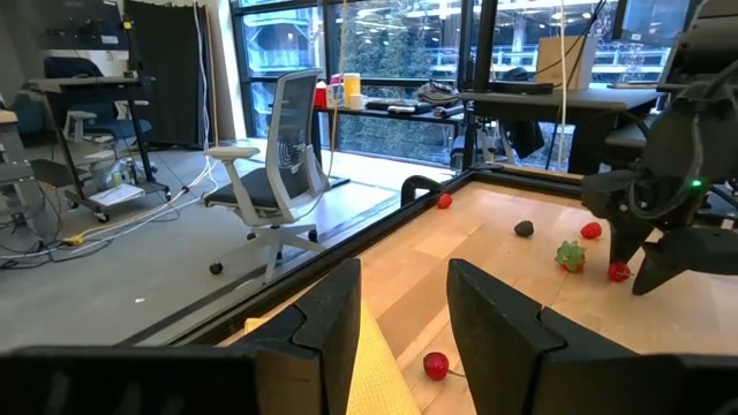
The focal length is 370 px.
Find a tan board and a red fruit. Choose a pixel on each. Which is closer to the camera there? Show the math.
Tan board: at (680, 318), depth ~ 38.5 cm
Red fruit: at (434, 361), depth ~ 31.5 cm
Compare the depths: 31.5 < 38.5
Closer: red fruit
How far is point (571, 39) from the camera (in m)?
1.12
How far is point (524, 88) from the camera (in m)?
1.12
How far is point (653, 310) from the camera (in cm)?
39.7
